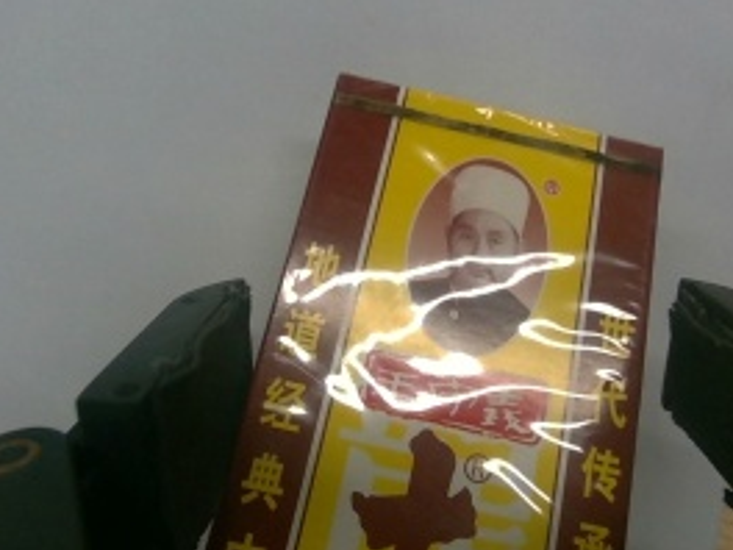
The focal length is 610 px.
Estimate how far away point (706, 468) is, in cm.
11.9
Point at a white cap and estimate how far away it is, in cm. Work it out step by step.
Position in the image: (487, 190)
Edges: (456, 188), (526, 205)
Size in the image = √((526 - 456)² + (205 - 188)²) = 72 px
Actual size ≈ 1.2 cm
Depth = focal length × actual size / size in the image = 610 × 1.2 / 72 = 10.2 cm
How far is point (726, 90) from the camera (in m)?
0.142
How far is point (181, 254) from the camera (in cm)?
11.7
